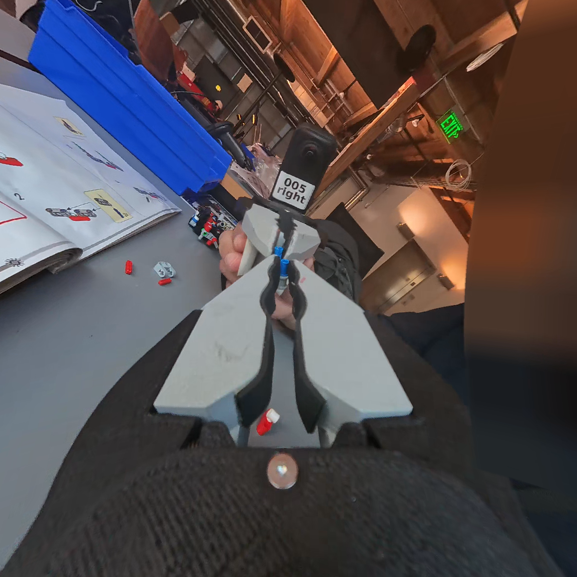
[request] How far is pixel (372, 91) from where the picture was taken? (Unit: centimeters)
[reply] Roughly 344.3 centimeters from the viewpoint.
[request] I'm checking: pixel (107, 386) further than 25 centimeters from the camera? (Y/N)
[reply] N.
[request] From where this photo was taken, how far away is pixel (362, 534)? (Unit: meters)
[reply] Close to 0.043 meters.
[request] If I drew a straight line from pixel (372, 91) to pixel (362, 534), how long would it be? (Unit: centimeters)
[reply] Around 441.6 centimeters.
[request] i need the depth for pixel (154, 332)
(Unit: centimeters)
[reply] 19.6 centimeters from the camera.
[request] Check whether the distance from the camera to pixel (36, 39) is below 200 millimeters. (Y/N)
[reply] N.
